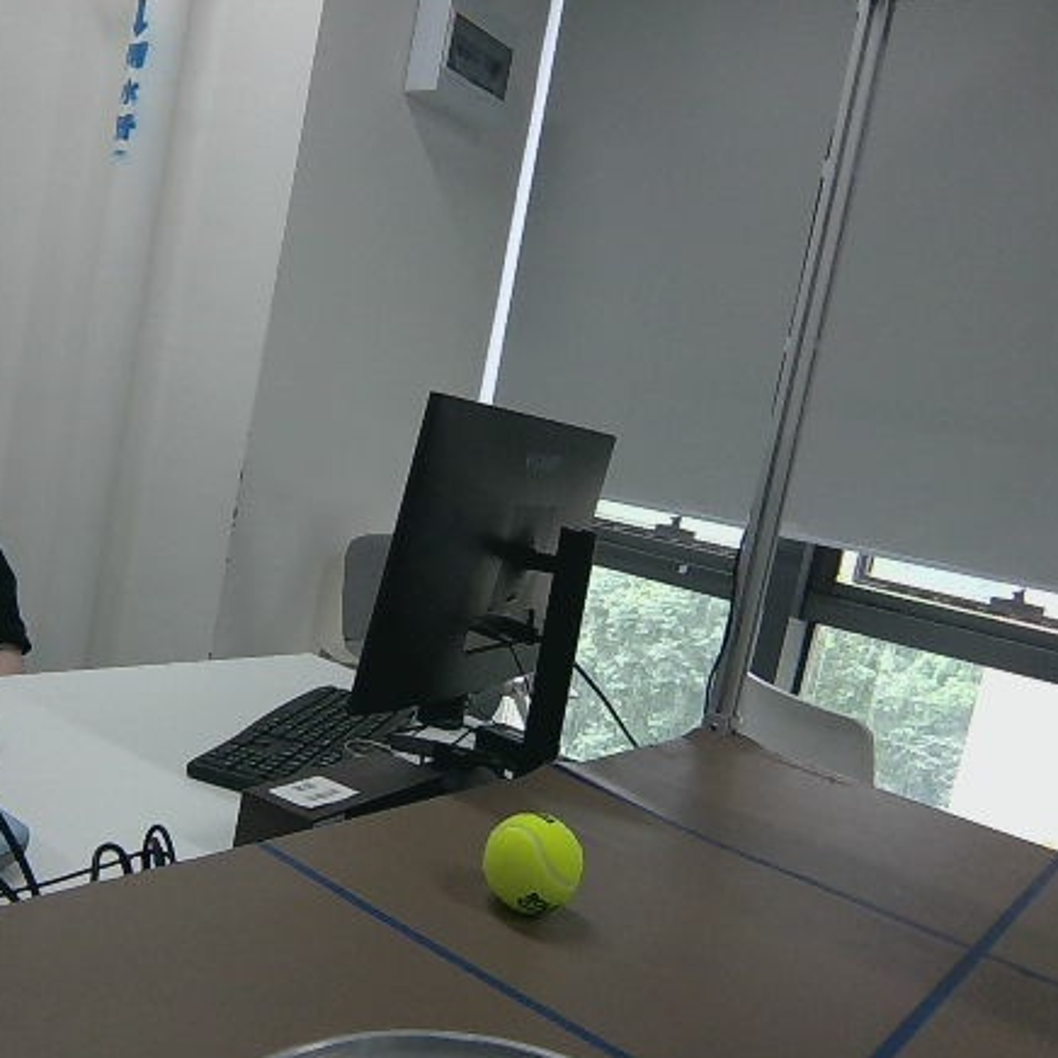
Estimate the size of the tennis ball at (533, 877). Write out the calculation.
Physical size ≈ 6.6 cm
Edge pixels: (533, 814), (533, 913)
Size in the image = 913 − 814 = 99 px
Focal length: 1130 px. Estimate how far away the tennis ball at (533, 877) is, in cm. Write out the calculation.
Distance from the camera = focal length × physical size ÷ size in the image = 1130 × 6.6 ÷ 99 = 75.3 cm
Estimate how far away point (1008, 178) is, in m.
2.418
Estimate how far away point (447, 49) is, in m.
2.616
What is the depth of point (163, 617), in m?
2.551
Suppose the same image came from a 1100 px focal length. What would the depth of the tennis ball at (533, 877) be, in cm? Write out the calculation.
Distance from the camera = focal length × physical size ÷ size in the image = 1100 × 6.6 ÷ 99 = 73.3 cm
